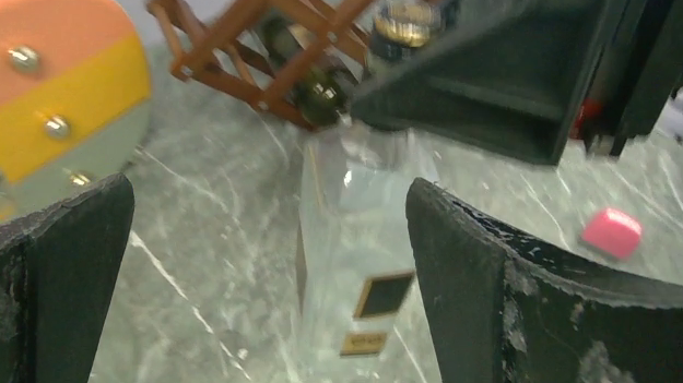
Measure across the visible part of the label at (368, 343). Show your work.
True size ≈ 2.9 cm
Opposite edges: (342, 345), (385, 343)
Size in the image = sqrt((385 - 342)^2 + (345 - 343)^2) = 43 px
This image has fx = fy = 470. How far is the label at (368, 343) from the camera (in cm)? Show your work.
Distance from the camera = focal length * true size / size in the image = 470 * 2.9 / 43 = 31.7 cm
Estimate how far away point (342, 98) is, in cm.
51.7
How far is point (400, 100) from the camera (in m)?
0.19
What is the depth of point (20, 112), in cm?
39.1
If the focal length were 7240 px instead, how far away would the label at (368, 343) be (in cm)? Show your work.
Distance from the camera = focal length * true size / size in the image = 7240 * 2.9 / 43 = 488.3 cm
